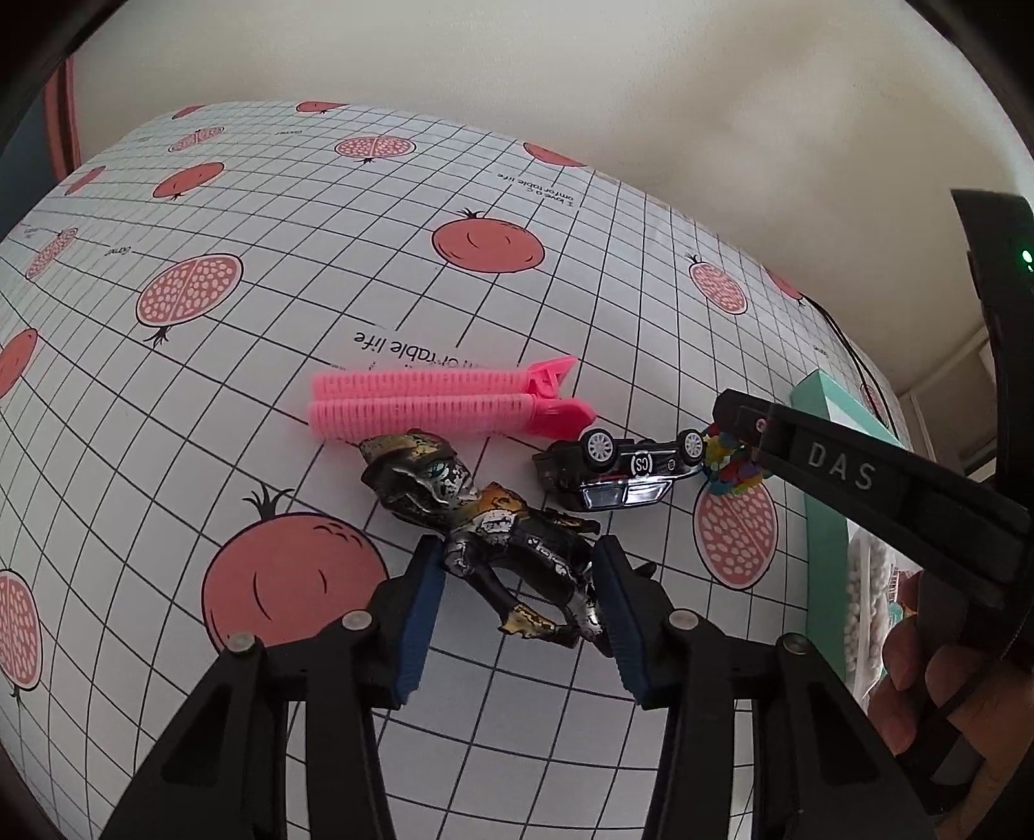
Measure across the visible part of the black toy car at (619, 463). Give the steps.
True size ≈ 2.5 cm
Edges: (617, 438), (625, 507)
Apparent size = √((625 − 617)² + (507 − 438)²) = 69 px
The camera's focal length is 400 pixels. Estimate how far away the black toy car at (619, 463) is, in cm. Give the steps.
Distance = focal length × true size ÷ apparent size = 400 × 2.5 ÷ 69 = 14.5 cm
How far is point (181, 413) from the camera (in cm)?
12.4
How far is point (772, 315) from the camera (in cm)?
30.3
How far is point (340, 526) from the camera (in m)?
0.128
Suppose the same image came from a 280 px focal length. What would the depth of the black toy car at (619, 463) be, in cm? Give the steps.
Distance = focal length × true size ÷ apparent size = 280 × 2.5 ÷ 69 = 10.1 cm
